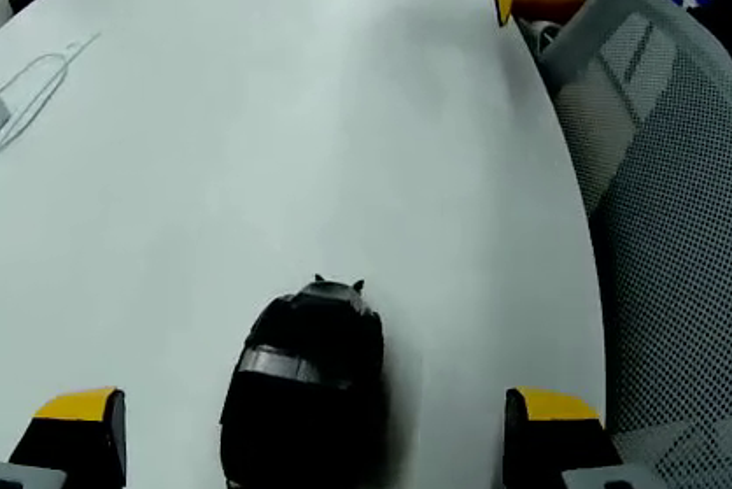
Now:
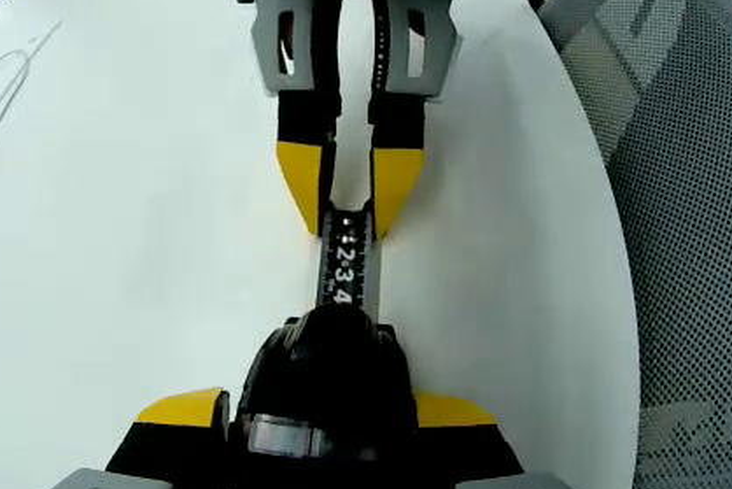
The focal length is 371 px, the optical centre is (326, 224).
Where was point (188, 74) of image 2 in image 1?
[221, 89]
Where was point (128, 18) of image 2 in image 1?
[168, 33]
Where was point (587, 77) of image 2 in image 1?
[578, 115]
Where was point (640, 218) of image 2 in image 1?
[616, 241]
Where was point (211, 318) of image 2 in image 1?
[224, 291]
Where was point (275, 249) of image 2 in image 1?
[285, 239]
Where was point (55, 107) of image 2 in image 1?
[95, 105]
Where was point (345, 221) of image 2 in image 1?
moved
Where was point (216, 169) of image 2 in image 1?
[240, 170]
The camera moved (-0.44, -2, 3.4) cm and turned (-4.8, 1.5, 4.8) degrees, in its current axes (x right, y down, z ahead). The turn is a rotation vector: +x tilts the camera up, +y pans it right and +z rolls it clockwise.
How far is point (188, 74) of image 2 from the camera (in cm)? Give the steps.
Match in image 1: (221, 89)
Lens distortion: too large to triangulate
Depth: about 25.9 cm
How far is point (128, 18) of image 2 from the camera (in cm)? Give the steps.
Match in image 1: (168, 33)
Lens distortion: too large to triangulate
Depth: about 32.7 cm
